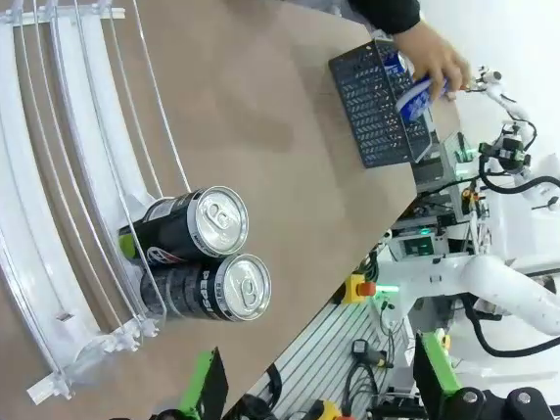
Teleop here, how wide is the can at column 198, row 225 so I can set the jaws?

5.1 cm.

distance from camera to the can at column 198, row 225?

25.4 cm.

